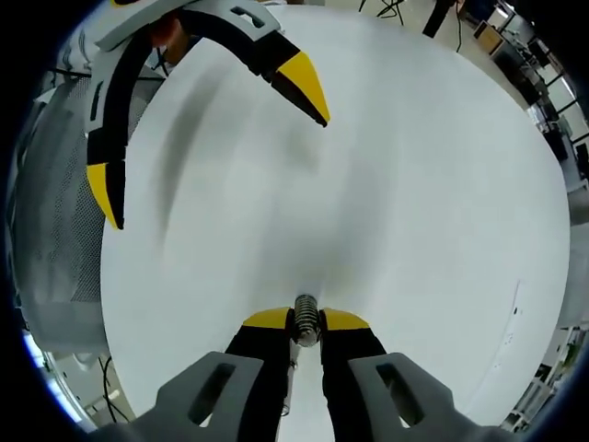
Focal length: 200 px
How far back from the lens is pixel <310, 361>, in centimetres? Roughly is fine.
Estimated at 13 centimetres.
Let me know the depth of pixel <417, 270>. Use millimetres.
Depth: 140 millimetres.
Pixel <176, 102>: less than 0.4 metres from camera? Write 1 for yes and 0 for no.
1
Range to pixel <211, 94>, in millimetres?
Somewhere near 162 millimetres.
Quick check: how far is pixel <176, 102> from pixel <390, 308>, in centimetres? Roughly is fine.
31 centimetres or so.
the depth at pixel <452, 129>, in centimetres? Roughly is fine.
Somewhere near 16 centimetres.
